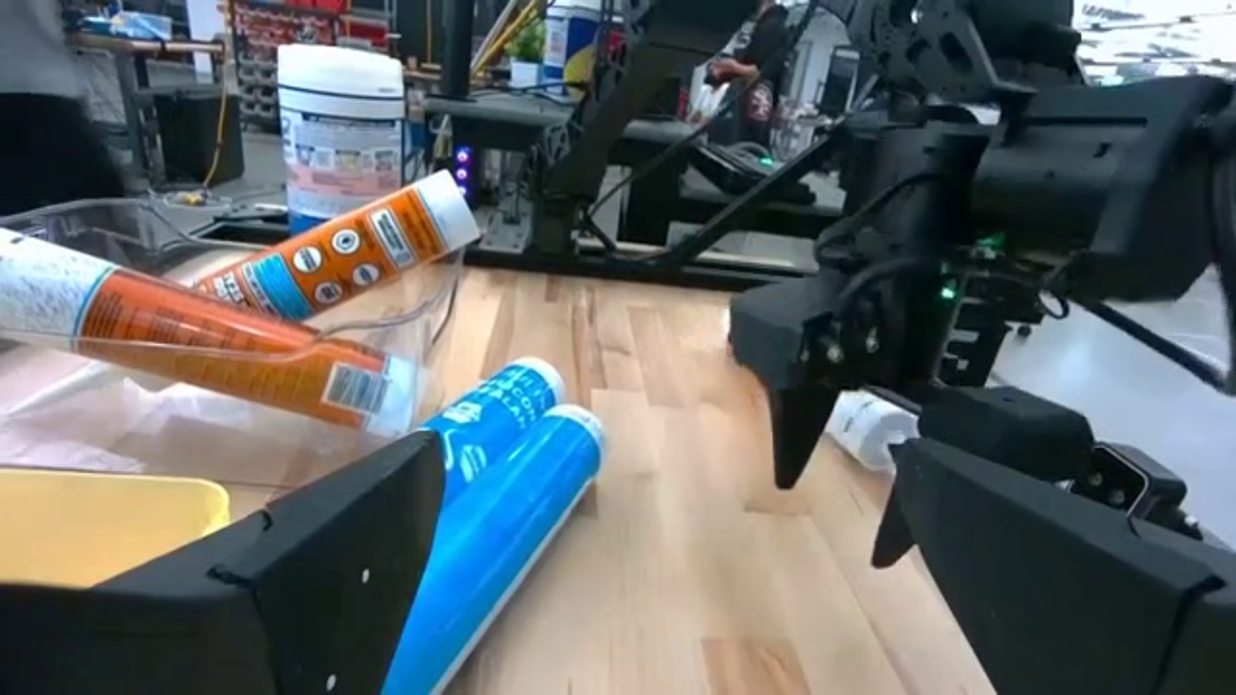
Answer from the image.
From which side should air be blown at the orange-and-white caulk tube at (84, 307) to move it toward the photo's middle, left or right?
left
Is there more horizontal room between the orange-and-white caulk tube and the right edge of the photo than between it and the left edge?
yes
